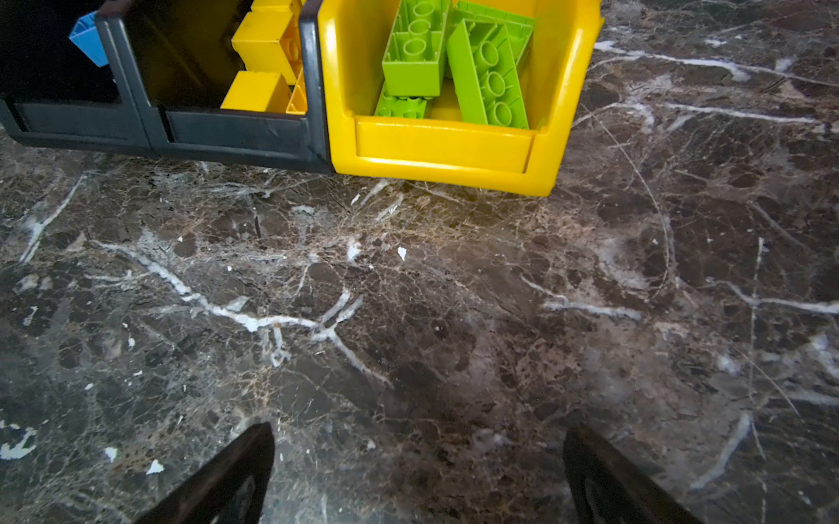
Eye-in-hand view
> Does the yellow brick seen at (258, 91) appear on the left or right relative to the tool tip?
It's left for the yellow brick seen at (258, 91).
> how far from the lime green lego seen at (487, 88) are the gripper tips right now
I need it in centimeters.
About 16.8 centimeters straight-line.
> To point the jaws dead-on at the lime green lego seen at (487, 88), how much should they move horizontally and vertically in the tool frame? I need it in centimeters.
You'd move 4.2 centimeters right and 9.9 centimeters up.
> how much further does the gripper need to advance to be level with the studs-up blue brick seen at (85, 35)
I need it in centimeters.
That'd be 19.1 centimeters.
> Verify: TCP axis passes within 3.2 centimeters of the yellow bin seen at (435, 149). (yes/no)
no
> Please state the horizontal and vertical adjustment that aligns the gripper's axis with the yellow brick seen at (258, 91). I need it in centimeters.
It's 9.8 centimeters left and 9.9 centimeters up.
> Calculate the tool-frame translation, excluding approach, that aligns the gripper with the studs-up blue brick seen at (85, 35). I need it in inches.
Go 8.9 inches left and 5.2 inches up.
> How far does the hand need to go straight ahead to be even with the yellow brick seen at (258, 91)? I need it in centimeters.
15.5 centimeters.
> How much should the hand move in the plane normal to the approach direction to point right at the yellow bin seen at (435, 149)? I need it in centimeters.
It's 1.2 centimeters right and 7.1 centimeters up.
